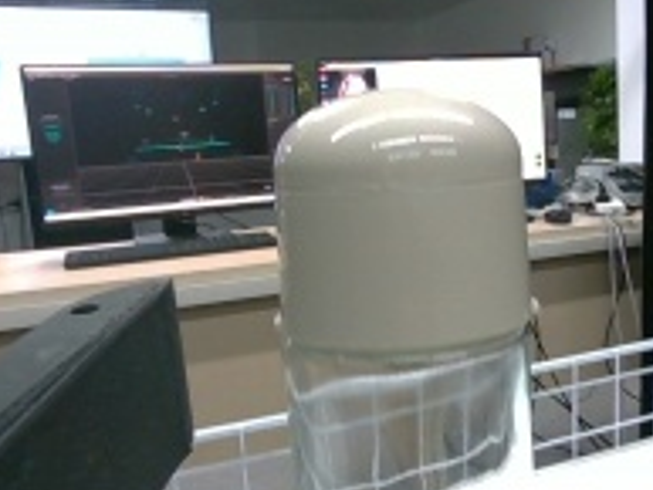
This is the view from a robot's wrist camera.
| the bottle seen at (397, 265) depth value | 6 inches |
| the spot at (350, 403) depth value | 6 inches |
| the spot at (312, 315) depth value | 6 inches |
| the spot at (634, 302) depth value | 68 inches |
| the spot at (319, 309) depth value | 6 inches |
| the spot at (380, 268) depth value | 6 inches |
